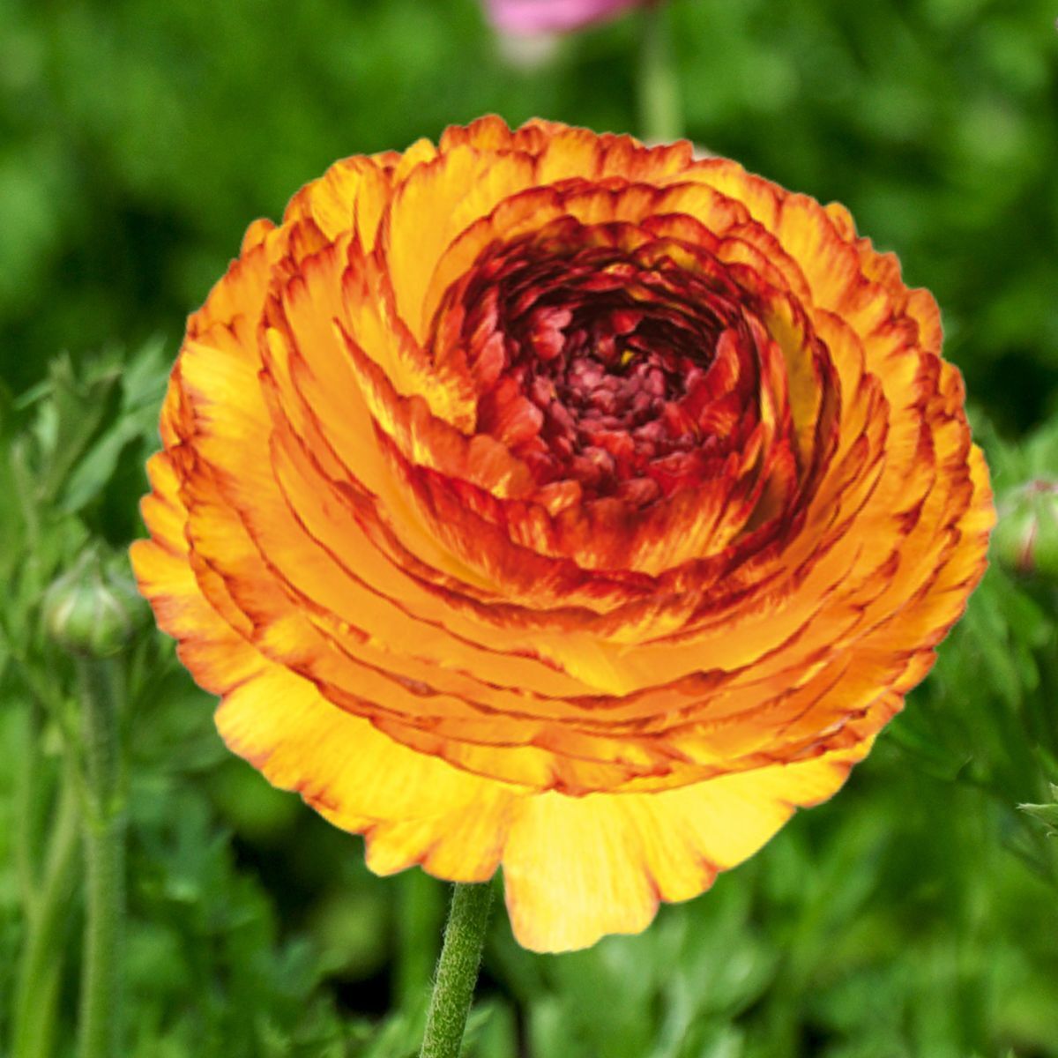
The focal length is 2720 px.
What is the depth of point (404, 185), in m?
0.31
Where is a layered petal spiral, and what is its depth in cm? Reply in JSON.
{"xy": [559, 511], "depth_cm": 28.8}
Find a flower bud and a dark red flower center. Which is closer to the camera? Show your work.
Flower bud: pixel (93, 607), depth ≈ 35.8 cm
Dark red flower center: pixel (608, 360), depth ≈ 31.9 cm
Comparison: 31.9 < 35.8
Closer: dark red flower center
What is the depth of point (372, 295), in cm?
29.7
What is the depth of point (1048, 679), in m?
0.39
